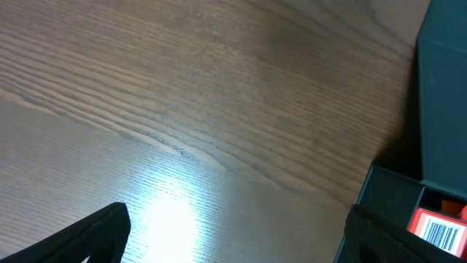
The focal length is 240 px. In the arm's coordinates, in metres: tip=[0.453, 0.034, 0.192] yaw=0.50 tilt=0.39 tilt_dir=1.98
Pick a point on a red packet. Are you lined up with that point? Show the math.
Red packet: pixel (440, 229)
Going straight down, the gripper lands at: (228, 148)
Error right in the picture ≈ 0.208 m
Error up in the picture ≈ -0.069 m
Picture right, in the arm's axes = (cos(yaw), sin(yaw)) = (cos(0.50), sin(0.50)) = (0.878, 0.479)
Picture up, in the arm's axes = (-sin(yaw), cos(yaw)) = (-0.479, 0.878)
Move = error right · picture right + error up · picture up = 0.208 · (0.878, 0.479) + (-0.069) · (-0.479, 0.878) = (0.216, 0.039) m
New position = tip + move = (0.453, 0.034) + (0.216, 0.039) = (0.669, 0.073) m
Distance to move = √(0.216² + 0.039²) = 0.219 m
Lined up (within 0.02 m)? 0.219 ≥ 0.02, so no
